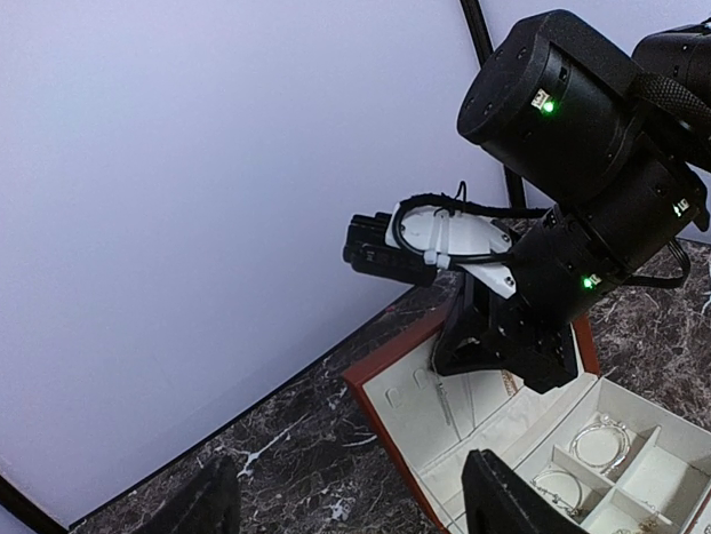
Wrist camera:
measured depth of pixel (521, 293) (centimeters):
20
depth reading for pixel (321, 486) (centimeters):
42
distance from pixel (496, 304) to pixel (321, 486) (centimeters):
35
pixel (332, 286) distance from lens (centimeters):
65
pixel (111, 80) depth value (centimeters):
40
pixel (680, 303) distance from lens (centimeters):
44
pixel (128, 245) camera range (centimeters):
46
distance from pixel (128, 245) to pixel (111, 80) (centimeters):
22
